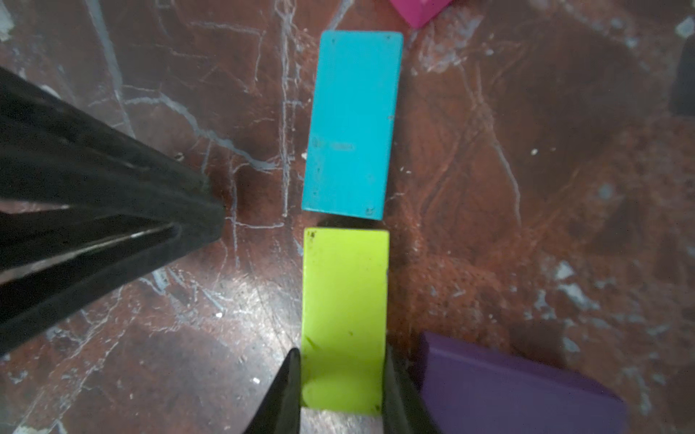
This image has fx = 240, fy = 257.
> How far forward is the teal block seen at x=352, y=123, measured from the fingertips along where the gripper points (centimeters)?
2.7 centimetres
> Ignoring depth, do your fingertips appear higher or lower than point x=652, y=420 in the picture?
higher
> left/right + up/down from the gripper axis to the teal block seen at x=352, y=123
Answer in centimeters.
0.4 centimetres to the right / 7.7 centimetres up
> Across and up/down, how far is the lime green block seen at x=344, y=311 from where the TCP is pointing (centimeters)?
0.1 centimetres to the right / 2.3 centimetres up
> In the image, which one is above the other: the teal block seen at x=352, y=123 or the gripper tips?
the teal block seen at x=352, y=123
